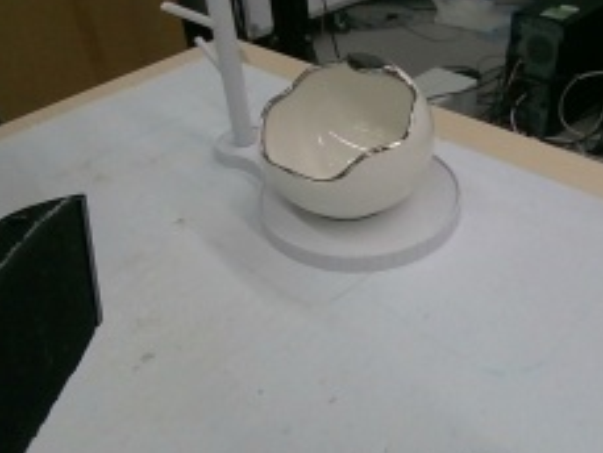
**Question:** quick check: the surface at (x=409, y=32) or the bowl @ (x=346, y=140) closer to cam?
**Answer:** The bowl @ (x=346, y=140).

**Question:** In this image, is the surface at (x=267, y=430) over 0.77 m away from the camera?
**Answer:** No.

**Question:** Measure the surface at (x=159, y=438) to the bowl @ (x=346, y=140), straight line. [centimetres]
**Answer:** 25.8 cm.

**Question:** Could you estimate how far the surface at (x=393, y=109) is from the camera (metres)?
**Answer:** 0.429 m.

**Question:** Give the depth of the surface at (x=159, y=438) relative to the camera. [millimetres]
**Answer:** 332 mm.

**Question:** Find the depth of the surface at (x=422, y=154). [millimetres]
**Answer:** 406 mm.

